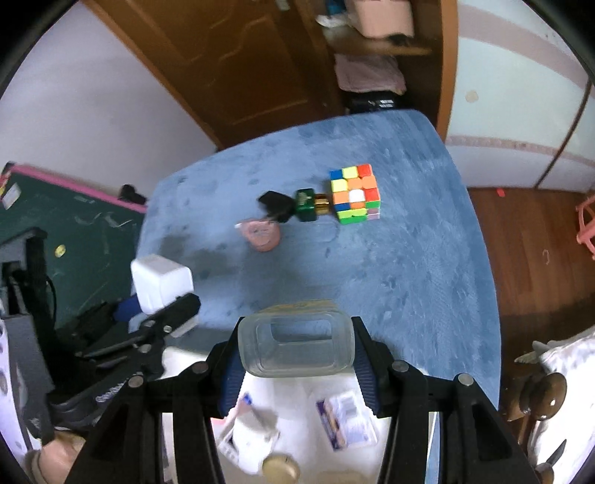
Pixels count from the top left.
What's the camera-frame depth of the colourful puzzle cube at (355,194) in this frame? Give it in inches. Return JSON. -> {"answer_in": 9.9}
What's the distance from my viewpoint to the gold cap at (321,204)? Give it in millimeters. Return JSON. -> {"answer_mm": 294}
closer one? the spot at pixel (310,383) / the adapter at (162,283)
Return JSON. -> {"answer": "adapter at (162,283)"}
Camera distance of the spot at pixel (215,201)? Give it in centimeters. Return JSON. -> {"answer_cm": 39.3}
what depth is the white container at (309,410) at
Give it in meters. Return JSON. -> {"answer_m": 0.243}
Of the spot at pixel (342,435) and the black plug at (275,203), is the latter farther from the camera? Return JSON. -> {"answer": true}
